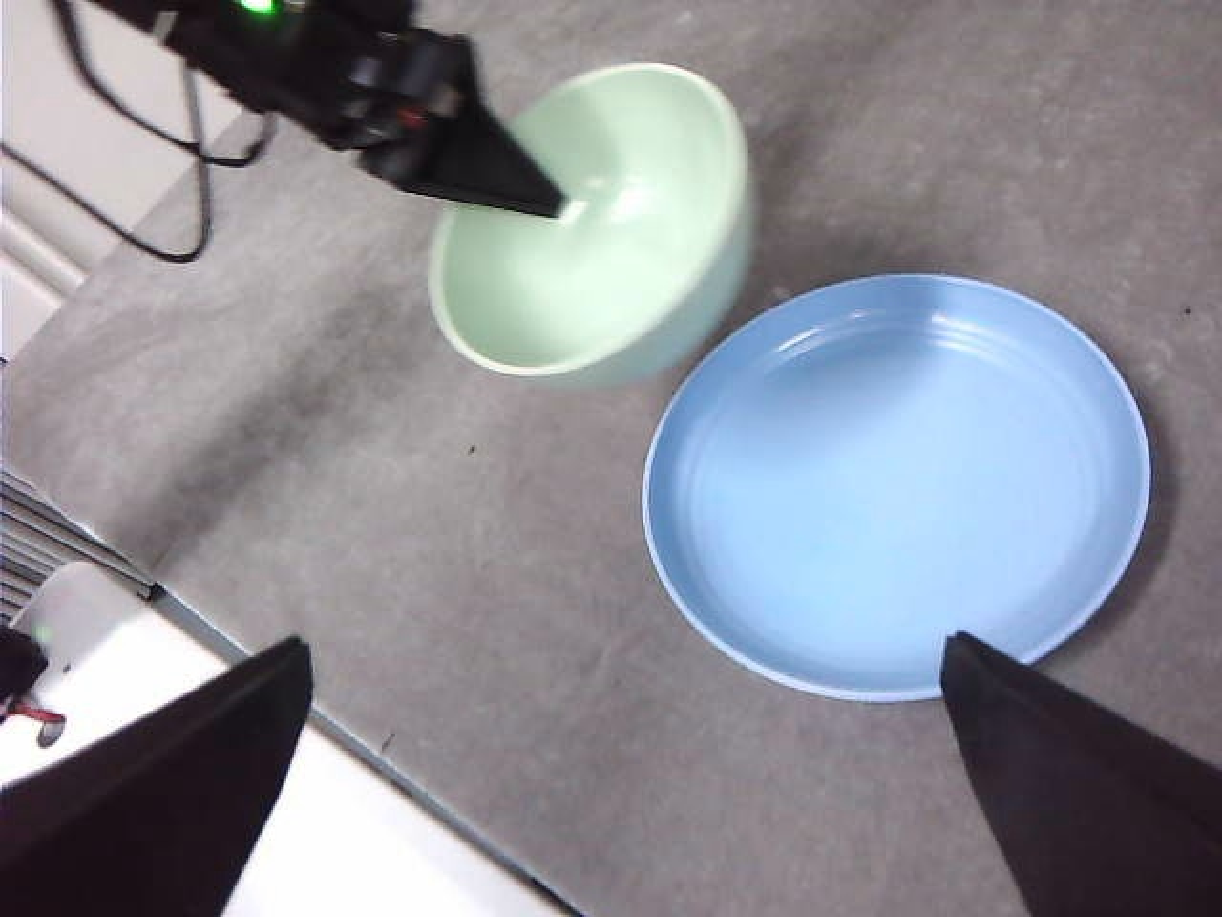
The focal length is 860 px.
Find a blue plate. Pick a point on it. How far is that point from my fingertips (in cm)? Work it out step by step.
Where the fingertips would meet: at (633, 662), depth ≈ 12.3 cm
Blue plate: at (905, 463), depth ≈ 37.5 cm
Forward = object depth - fingertip depth = 37.5 - 12.3 = 25.2 cm
Right of the fingertips ≈ 12.0 cm
Down from the fingertips ≈ -2.6 cm
Total distance = sqrt(forward^2 + right^2 + down^2) = sqrt(25.2^2 + 12.0^2 + (-2.6)^2) = 28.0 cm
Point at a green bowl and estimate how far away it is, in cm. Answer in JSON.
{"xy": [600, 295], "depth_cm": 39.2}
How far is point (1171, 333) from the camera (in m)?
0.365
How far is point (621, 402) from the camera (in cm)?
45.8
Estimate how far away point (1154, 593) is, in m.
0.318
